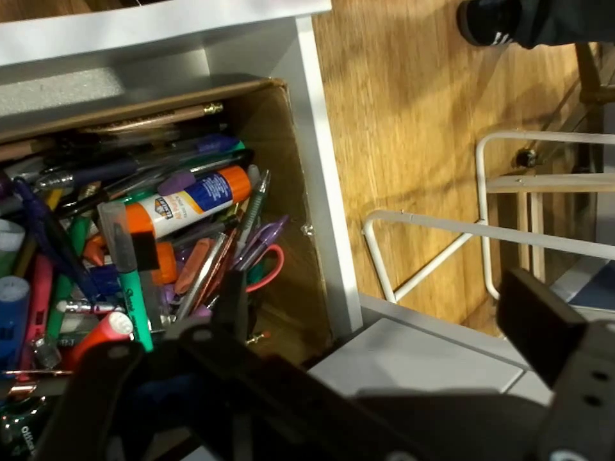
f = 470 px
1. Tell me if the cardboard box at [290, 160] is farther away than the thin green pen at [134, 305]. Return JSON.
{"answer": true}
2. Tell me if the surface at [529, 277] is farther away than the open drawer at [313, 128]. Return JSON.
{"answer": false}
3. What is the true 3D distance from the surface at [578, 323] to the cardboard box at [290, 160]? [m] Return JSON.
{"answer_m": 0.222}
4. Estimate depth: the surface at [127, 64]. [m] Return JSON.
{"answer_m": 0.334}
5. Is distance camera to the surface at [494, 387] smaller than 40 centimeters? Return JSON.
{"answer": true}
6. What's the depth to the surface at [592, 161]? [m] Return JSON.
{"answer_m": 1.698}
